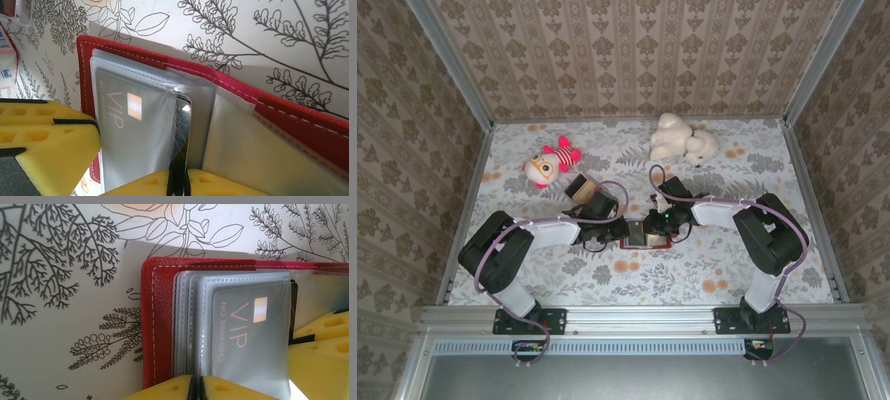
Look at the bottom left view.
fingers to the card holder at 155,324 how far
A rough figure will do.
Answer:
about 3 cm
